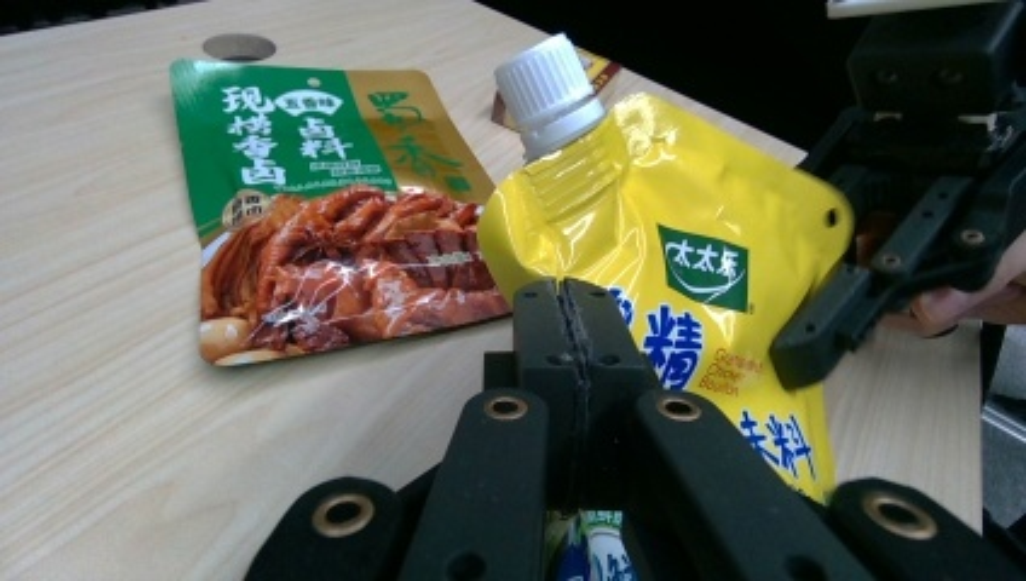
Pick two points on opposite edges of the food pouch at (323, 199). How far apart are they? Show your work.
Actual size: about 15.9 cm
Edges: (193, 214), (492, 181)
Apparent size = sqrt((492 - 193)^2 + (214 - 181)^2) = 301 px
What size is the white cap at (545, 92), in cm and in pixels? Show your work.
Actual size: about 2.4 cm
Edges: (526, 51), (569, 141)
Apparent size = sqrt((569 - 526)^2 + (141 - 51)^2) = 100 px
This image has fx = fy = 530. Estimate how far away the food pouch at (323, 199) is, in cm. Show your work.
Distance from the camera = focal length * actual size / apparent size = 530 * 15.9 / 301 = 28.0 cm
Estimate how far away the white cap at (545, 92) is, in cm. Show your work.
Distance from the camera = focal length * actual size / apparent size = 530 * 2.4 / 100 = 12.7 cm
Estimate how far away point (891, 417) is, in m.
0.251
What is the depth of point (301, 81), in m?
0.343
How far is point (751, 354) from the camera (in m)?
0.158
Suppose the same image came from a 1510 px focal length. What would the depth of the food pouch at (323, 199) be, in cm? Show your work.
Distance from the camera = focal length * actual size / apparent size = 1510 * 15.9 / 301 = 79.8 cm
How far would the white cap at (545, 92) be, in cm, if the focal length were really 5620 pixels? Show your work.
Distance from the camera = focal length * actual size / apparent size = 5620 * 2.4 / 100 = 134.9 cm
